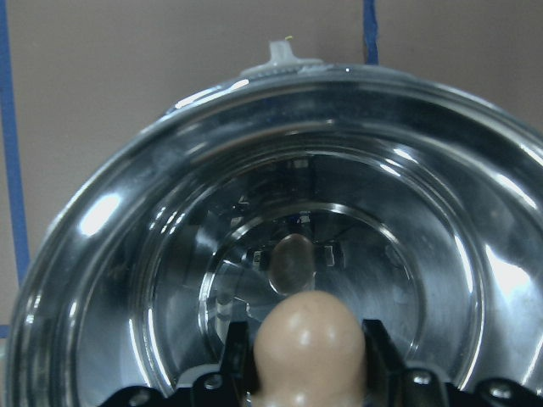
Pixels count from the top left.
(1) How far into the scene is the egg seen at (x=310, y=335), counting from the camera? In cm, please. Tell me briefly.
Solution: Looks like 14.1cm.
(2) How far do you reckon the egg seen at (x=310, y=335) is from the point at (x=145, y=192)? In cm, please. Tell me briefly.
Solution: 8.3cm or so.
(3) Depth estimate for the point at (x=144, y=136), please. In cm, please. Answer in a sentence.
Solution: It's 14.0cm away.
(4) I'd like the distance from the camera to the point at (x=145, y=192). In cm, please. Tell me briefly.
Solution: Depth: 15.5cm.
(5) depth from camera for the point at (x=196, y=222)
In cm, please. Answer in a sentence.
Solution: I'd say 20.4cm.
